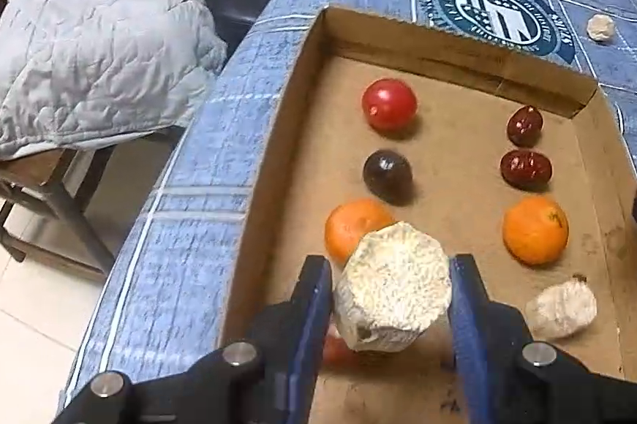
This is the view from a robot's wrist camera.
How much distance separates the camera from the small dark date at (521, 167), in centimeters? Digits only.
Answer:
24.6
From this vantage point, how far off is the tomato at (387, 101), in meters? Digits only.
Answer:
0.240
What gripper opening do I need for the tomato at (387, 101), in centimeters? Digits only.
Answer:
3.1
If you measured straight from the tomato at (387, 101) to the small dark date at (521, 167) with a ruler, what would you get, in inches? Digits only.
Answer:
3.3
